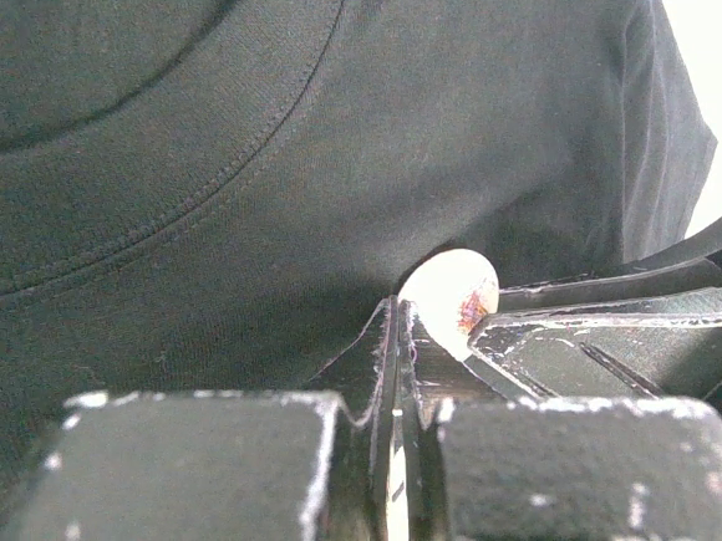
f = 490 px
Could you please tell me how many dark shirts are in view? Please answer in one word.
One
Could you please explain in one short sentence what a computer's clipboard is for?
It temporarily holds copied or cut data so that it can be pasted elsewhere.
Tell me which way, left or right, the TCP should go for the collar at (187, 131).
left
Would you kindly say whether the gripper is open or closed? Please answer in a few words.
Closed, or very nearly so
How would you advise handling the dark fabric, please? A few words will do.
Pinch a fold gently, without pulling
